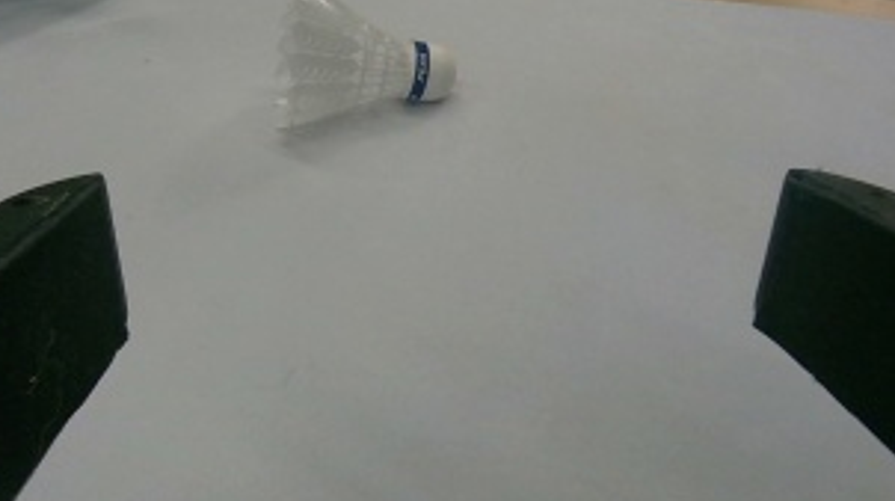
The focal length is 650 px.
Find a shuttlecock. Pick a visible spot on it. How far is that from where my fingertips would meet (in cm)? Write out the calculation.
Where the fingertips would meet: pixel (443, 244), depth ≈ 11.2 cm
Shuttlecock: pixel (351, 69), depth ≈ 27.5 cm
Ahead = object depth - fingertip depth = 27.5 - 11.2 = 16.3 cm
Right of the fingertips ≈ -2.7 cm
Down from the fingertips ≈ -6.5 cm
Total distance = sqrt(ahead^2 + right^2 + down^2) = sqrt(16.3^2 + (-2.7)^2 + (-6.5)^2) = 17.8 cm
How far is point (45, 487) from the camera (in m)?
0.15
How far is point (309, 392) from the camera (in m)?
0.17
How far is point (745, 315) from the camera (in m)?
0.18
